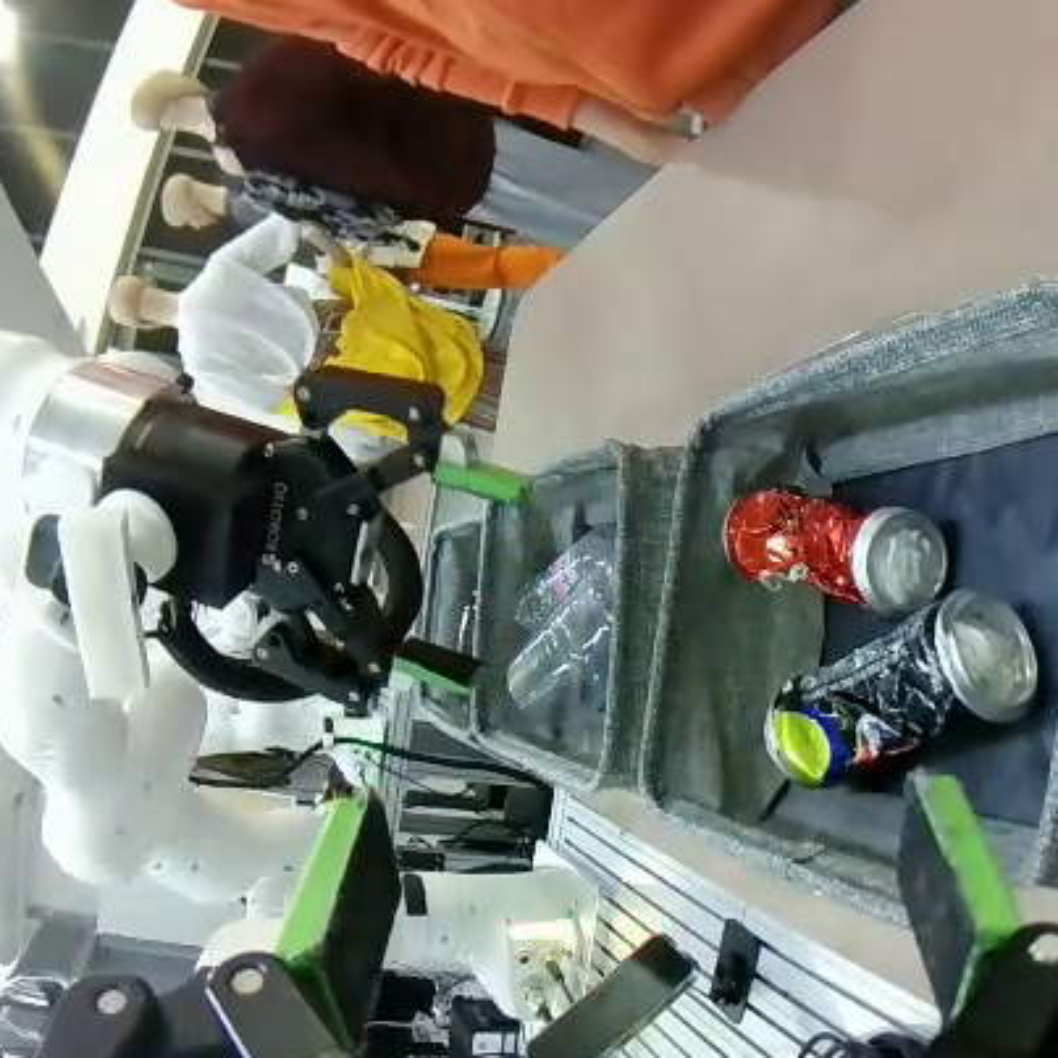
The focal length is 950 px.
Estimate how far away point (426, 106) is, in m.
2.059
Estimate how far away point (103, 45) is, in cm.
376.3
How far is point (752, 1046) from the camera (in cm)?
73.2
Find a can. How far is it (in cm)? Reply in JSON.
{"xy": [962, 657], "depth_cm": 35.6}
